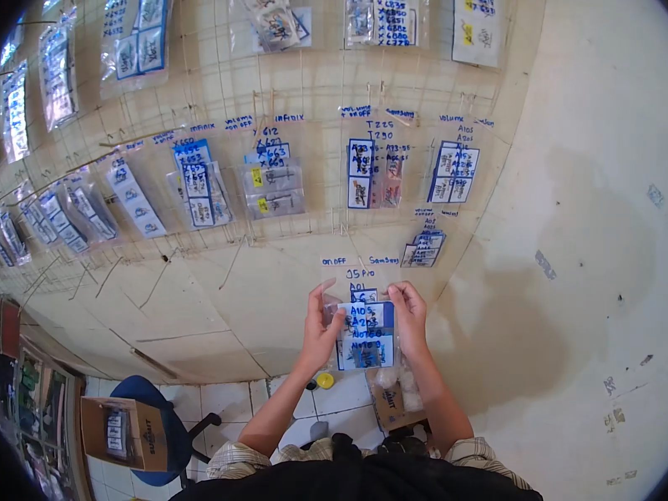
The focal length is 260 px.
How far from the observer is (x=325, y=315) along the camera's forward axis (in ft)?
1.300

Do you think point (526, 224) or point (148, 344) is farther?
point (148, 344)

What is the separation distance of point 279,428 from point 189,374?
101.4 centimetres

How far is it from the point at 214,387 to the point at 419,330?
4.268ft

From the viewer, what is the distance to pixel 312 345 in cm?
36.4

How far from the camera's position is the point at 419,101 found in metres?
0.369

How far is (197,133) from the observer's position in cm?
32.3

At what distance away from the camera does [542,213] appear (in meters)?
0.396

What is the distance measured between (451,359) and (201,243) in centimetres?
89.4

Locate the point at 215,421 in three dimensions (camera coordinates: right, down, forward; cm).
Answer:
(-62.4, 89.0, 100.8)

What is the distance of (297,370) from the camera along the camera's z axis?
14.24 inches

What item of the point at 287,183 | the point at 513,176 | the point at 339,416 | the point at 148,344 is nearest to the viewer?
the point at 287,183

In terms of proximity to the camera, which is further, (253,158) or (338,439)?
(338,439)

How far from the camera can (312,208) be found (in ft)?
1.653

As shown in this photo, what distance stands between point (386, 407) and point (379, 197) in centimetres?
99.6

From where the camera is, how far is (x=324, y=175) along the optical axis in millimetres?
448

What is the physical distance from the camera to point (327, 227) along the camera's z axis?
0.540m

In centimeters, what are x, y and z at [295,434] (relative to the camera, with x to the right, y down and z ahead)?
(-20.5, 91.8, 103.1)

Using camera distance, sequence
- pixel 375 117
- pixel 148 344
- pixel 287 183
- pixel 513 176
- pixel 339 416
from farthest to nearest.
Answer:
pixel 339 416
pixel 148 344
pixel 513 176
pixel 287 183
pixel 375 117

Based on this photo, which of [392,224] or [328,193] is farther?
[392,224]

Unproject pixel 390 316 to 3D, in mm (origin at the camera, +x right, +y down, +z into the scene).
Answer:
(87, 104, 388)

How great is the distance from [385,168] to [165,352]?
104.3 cm

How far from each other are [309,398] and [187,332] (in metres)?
0.738
